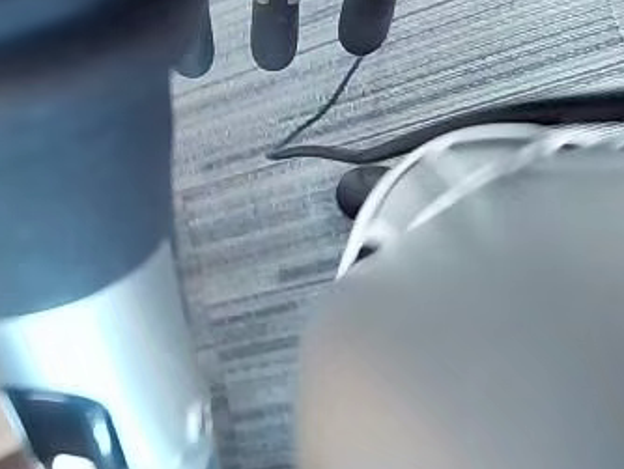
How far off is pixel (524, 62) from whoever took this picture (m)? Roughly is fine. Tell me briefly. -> Depth: 0.60 m.
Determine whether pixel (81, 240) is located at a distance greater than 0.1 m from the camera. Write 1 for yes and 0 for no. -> 0
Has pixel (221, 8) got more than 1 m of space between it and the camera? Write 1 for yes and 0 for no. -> 0
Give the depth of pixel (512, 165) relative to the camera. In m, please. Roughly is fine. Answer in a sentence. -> That's 0.17 m.
